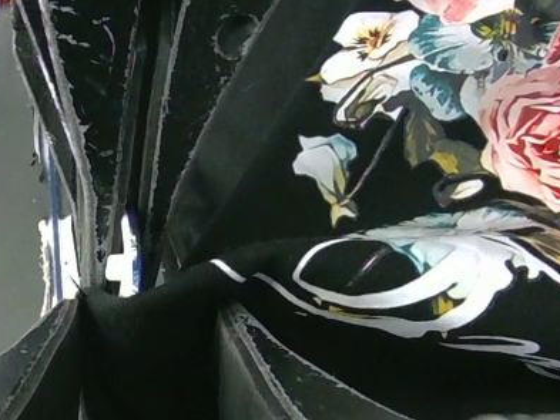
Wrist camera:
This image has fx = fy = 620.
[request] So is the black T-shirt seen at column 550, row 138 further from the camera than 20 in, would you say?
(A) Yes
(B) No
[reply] B
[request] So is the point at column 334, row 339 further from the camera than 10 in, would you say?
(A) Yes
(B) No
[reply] B
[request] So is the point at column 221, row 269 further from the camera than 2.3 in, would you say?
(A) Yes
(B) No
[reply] A
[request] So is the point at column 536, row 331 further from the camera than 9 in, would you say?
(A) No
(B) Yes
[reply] A
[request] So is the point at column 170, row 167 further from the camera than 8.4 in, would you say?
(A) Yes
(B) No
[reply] B
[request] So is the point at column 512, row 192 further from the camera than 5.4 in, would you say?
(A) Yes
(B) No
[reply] A
